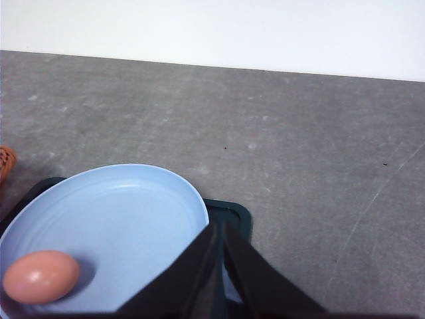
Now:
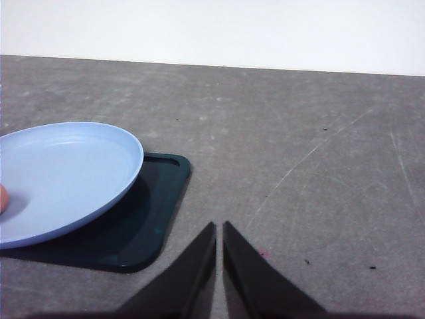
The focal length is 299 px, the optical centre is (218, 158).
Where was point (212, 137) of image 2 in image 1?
[266, 175]
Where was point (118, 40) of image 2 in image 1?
[152, 40]
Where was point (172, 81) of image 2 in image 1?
[212, 92]
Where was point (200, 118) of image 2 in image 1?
[250, 146]
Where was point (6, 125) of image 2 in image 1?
[51, 154]
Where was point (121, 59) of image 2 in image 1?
[154, 60]
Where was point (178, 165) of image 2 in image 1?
[239, 219]
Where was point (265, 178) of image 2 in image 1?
[330, 235]
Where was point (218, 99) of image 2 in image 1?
[264, 118]
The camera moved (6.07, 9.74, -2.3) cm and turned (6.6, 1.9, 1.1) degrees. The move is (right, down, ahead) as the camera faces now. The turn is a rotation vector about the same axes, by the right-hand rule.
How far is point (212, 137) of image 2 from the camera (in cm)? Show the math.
Match in image 1: (266, 175)
Lens distortion: small
Corrected for the turn = (266, 175) rotated by (-6.6, -1.9, -1.1) degrees = (257, 209)
Shift in y = 209 - 137 = 72 px
Pixels from centre = 209 - 158 = 51 px
Depth = (focal length * move down - pixels from centre * move ahead) / shift = (299 * 9.74 - 51 * (-2.3)) / 72 = (2912.26 - (-117.3)) / 72 = 3029.56 / 72 = 42.1 cm
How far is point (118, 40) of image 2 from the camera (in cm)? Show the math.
Match in image 1: (152, 40)
Lens distortion: small
Corrected for the turn = (152, 40) rotated by (-6.6, -1.9, -1.1) degrees = (142, 79)
Shift in y = 79 - 40 = 39 px
Pixels from centre = 79 - 158 = -79 px
Depth = (focal length * move down - pixels from centre * move ahead) / shift = (299 * 9.74 - (-79) * (-2.3)) / 39 = (2912.26 - 181.7) / 39 = 2730.56 / 39 = 70.0 cm
